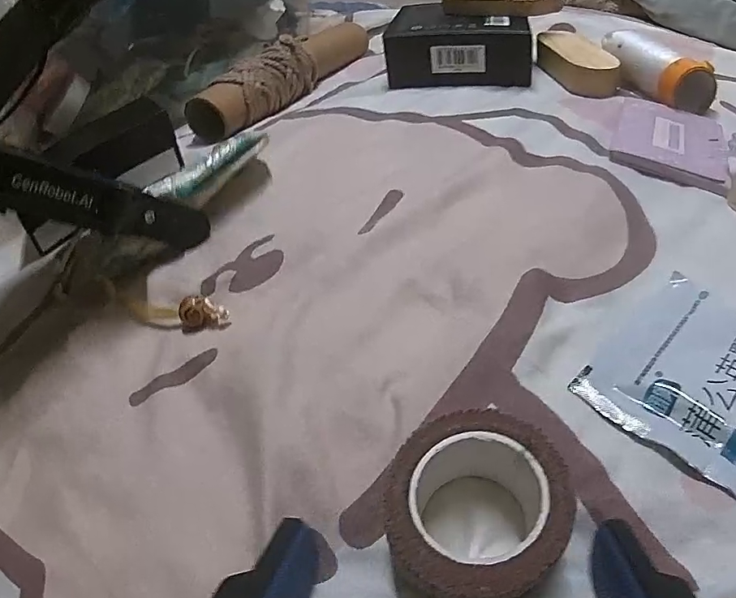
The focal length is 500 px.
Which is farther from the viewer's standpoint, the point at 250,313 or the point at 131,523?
the point at 250,313

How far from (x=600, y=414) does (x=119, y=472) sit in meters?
0.14

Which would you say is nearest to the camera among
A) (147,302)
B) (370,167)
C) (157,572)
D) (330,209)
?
(157,572)

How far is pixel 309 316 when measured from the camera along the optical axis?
169mm

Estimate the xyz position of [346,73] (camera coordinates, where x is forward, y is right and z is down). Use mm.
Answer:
(416, -25, -202)

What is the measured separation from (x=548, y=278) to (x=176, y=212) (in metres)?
0.16

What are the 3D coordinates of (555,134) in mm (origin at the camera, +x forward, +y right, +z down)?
(252, 98, -94)

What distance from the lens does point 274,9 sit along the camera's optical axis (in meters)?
0.45

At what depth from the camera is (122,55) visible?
350mm

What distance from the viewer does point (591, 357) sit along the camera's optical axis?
0.449 ft

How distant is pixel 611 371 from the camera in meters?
0.13

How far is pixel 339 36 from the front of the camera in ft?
1.38

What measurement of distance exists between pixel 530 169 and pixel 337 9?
20.54 inches

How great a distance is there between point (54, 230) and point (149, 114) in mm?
94

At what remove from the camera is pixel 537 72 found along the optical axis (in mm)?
338

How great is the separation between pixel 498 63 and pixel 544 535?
313mm

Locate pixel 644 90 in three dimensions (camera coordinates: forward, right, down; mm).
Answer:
(283, 177, -153)

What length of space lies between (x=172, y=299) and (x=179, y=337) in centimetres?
2.5

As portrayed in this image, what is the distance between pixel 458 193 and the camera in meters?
0.21

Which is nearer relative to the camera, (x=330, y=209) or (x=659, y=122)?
(x=330, y=209)

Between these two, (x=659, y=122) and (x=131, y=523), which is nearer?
(x=131, y=523)

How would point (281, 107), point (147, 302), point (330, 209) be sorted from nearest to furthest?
1. point (147, 302)
2. point (330, 209)
3. point (281, 107)

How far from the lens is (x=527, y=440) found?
0.10 m
